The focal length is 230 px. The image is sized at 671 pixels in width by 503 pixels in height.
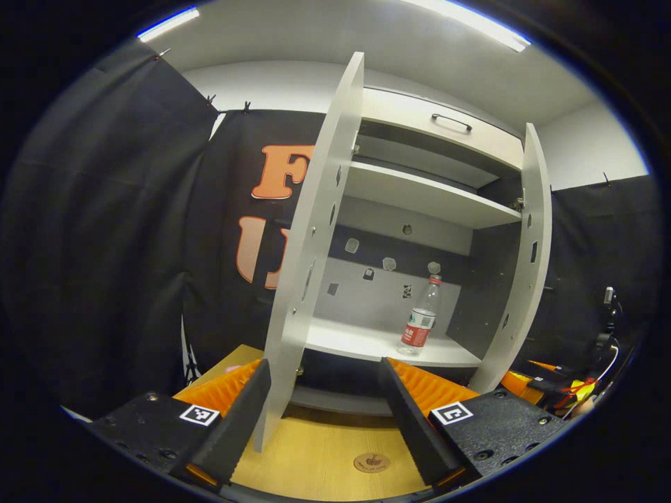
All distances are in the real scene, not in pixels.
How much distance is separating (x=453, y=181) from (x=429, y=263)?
0.35 metres

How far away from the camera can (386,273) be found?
72.2 cm

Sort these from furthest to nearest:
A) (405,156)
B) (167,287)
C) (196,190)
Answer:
(196,190)
(167,287)
(405,156)

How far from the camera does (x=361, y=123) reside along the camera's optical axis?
1.642ft

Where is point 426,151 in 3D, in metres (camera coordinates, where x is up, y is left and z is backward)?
(0.333, -0.271, -0.561)

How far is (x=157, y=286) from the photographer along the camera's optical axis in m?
0.68

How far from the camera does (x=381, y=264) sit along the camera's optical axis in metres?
0.72

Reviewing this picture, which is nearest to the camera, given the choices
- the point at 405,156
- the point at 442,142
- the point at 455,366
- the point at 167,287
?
the point at 455,366

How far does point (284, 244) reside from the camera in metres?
0.90

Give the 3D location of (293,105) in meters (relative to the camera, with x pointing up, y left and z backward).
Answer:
(0.882, 0.211, -0.937)

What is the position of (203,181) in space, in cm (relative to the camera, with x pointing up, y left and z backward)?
(37.0, 60.6, -86.0)

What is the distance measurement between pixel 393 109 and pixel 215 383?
0.67 meters

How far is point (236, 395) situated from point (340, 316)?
67.1 cm

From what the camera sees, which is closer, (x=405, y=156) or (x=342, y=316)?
(x=405, y=156)

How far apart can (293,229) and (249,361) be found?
0.86 m

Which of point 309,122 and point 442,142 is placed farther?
point 309,122

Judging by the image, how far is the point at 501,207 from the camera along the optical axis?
443 millimetres

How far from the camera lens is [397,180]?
493mm

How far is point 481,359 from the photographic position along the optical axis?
432 millimetres

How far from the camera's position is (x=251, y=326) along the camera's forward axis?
0.91 m

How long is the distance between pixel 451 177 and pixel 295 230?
705mm

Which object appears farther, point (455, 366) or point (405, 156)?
point (405, 156)

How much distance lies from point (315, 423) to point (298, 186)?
38.14 inches
